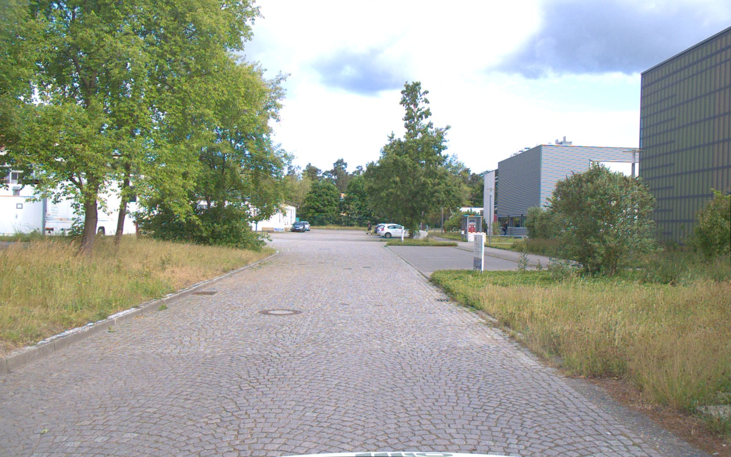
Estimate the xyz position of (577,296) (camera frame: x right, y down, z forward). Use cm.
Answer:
(398, 132, 1186)

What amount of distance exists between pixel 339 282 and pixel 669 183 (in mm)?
23937

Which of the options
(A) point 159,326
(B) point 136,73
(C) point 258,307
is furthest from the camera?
(B) point 136,73

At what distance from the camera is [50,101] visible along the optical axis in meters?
16.2

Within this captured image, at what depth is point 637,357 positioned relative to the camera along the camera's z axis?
5993mm

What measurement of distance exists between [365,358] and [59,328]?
4.18 meters

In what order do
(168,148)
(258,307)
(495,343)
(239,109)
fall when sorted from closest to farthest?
(495,343) < (258,307) < (168,148) < (239,109)

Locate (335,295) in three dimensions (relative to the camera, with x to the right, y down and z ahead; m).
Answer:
(-0.79, 1.51, 13.79)

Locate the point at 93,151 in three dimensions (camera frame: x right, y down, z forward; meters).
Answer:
(-7.04, -1.77, 15.56)

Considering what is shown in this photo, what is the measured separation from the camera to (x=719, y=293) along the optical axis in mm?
11942

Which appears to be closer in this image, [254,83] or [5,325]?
[5,325]

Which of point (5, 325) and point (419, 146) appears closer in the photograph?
point (5, 325)

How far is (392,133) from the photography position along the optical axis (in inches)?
2186

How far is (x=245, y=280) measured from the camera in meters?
17.4

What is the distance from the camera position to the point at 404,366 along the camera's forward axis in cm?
668

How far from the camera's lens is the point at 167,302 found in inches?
467

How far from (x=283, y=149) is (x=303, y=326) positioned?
18.0m

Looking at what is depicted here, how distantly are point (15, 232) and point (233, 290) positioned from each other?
85.7 feet

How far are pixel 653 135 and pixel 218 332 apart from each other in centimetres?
3284

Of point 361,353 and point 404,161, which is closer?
point 361,353

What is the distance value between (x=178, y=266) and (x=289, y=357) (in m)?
10.6

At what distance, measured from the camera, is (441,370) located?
21.7 feet

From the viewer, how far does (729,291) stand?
12.0 meters
